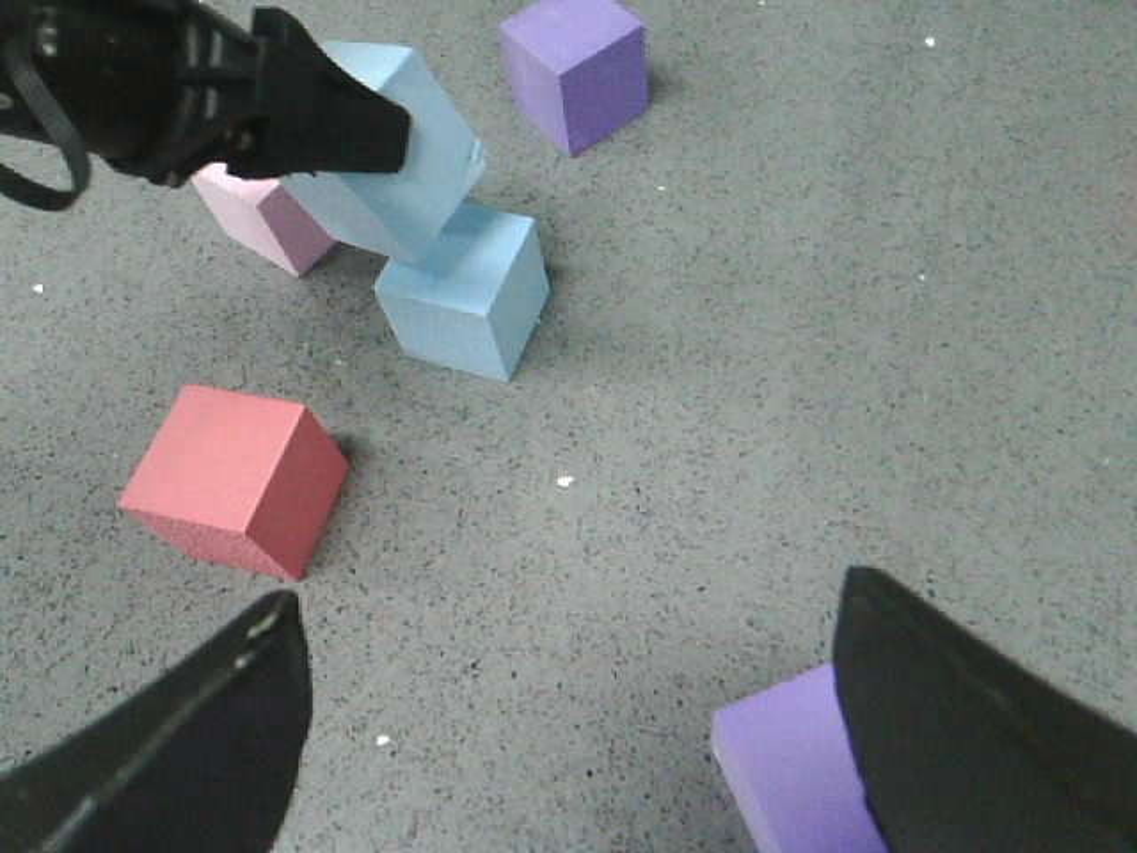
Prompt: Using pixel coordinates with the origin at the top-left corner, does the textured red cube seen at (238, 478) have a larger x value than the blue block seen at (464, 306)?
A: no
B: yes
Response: A

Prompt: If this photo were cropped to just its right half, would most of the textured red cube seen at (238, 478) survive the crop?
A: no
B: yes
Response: A

